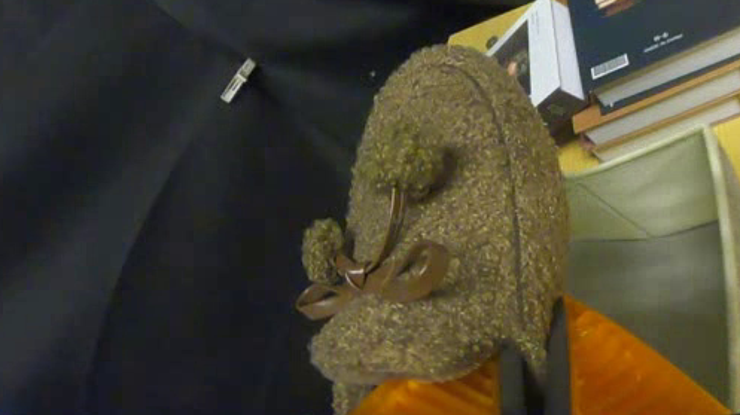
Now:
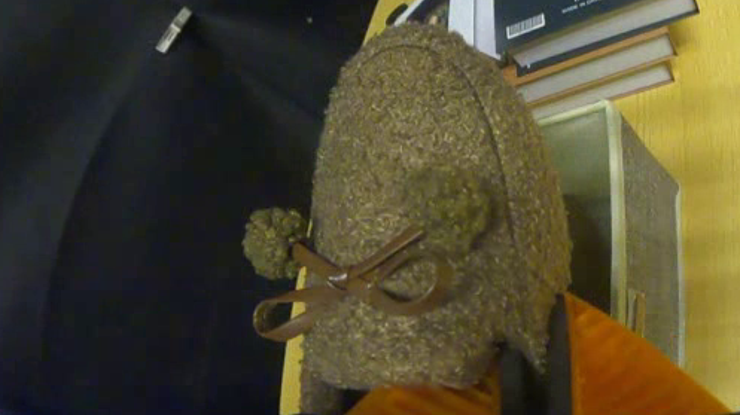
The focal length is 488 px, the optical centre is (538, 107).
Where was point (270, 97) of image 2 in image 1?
[335, 145]
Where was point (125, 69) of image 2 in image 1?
[188, 118]
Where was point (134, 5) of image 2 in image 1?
[196, 54]
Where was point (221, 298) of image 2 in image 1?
[279, 337]
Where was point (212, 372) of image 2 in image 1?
[271, 412]
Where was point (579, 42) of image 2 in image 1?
[659, 80]
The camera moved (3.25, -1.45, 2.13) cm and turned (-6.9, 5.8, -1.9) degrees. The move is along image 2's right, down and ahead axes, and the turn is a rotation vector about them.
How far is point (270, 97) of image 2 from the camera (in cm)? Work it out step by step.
Match in image 1: (335, 145)
Lens distortion: too large to triangulate
Depth ≈ 99.3 cm
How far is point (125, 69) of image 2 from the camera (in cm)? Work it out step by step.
Match in image 1: (188, 118)
Lens distortion: too large to triangulate
Depth ≈ 69.2 cm
